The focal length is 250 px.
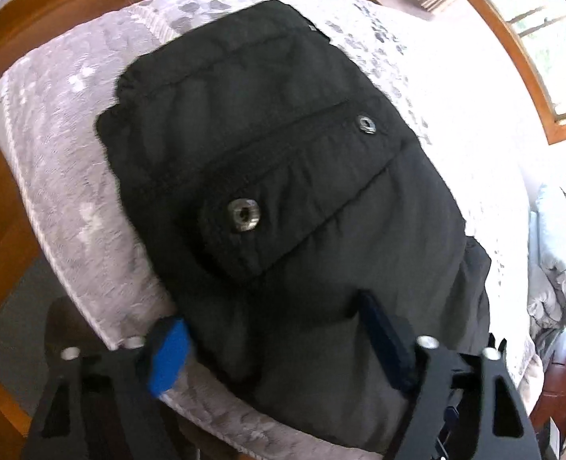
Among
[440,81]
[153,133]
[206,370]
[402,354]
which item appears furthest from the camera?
[440,81]

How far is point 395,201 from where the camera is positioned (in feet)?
0.442

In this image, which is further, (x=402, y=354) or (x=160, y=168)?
(x=160, y=168)

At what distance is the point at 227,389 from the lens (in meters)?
0.127

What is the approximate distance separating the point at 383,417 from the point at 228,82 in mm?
243

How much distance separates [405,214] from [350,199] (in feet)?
0.148

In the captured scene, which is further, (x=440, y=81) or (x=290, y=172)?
(x=440, y=81)

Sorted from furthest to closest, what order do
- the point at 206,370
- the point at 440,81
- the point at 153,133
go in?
the point at 440,81 > the point at 206,370 > the point at 153,133

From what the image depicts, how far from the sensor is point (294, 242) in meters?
0.110

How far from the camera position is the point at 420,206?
5.69 inches

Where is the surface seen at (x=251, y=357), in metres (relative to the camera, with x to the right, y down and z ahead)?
(-0.015, 0.061, 0.106)

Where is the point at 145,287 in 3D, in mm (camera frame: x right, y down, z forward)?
(-75, 31, 117)

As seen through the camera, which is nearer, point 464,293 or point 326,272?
point 326,272

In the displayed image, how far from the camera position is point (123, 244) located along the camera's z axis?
0.114m

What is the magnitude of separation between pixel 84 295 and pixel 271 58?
17.5cm

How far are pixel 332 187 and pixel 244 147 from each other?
46 mm

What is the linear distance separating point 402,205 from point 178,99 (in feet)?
0.464

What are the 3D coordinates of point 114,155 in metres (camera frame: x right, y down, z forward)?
(-0.090, -0.040, 0.104)

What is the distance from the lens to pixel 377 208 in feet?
0.422

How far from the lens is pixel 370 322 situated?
10.3 cm

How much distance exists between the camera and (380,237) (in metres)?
0.128

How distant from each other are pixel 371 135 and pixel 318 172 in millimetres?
46

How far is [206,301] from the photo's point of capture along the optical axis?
0.348ft
